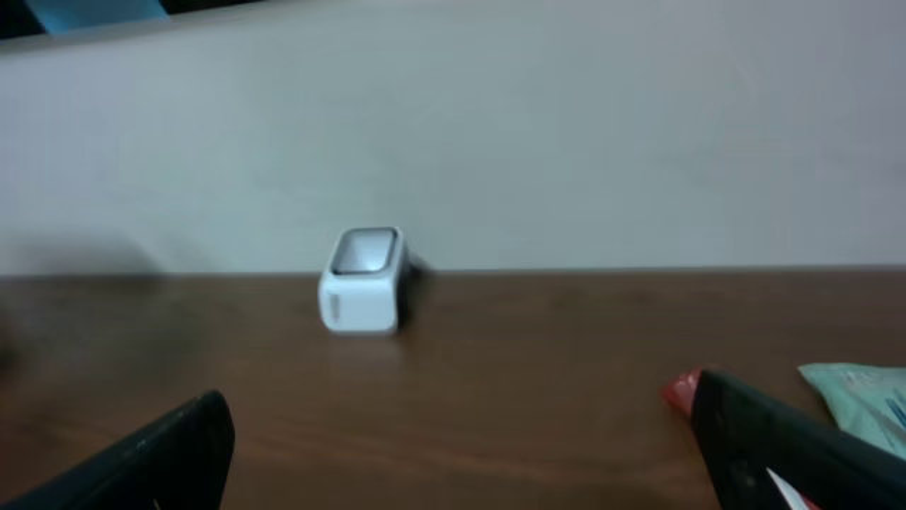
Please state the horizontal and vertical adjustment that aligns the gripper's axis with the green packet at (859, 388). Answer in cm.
right: 32.0, then down: 17.3

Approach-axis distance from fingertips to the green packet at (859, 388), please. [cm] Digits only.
21.1

